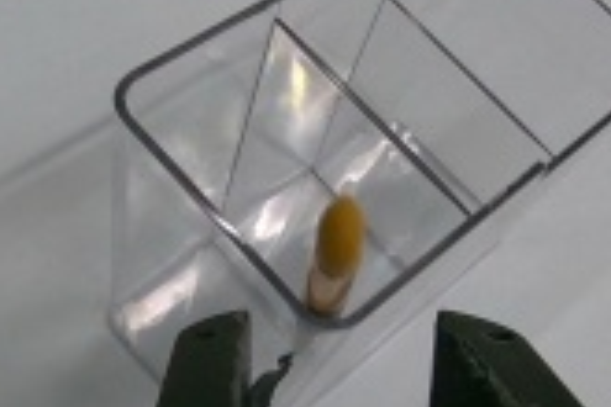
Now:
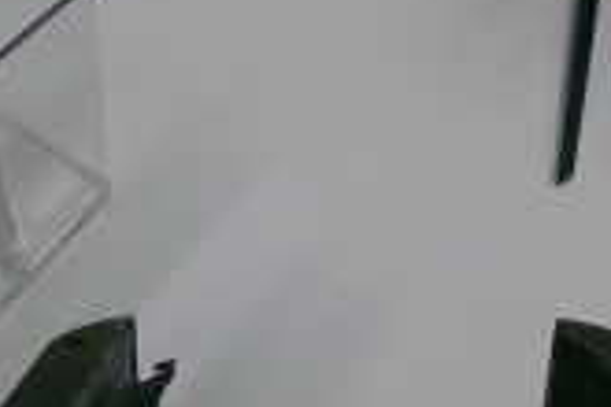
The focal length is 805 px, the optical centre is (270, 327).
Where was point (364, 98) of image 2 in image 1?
out of view
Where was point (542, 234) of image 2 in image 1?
out of view
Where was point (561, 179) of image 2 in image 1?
out of view
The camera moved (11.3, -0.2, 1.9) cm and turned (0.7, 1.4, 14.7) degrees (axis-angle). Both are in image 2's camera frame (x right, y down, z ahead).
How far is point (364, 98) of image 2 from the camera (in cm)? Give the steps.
Same point in image 1: out of view, so can't triangulate
Depth ≈ 28.6 cm
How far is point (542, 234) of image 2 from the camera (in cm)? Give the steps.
Same point in image 1: out of view, so can't triangulate
Depth ≈ 27.0 cm
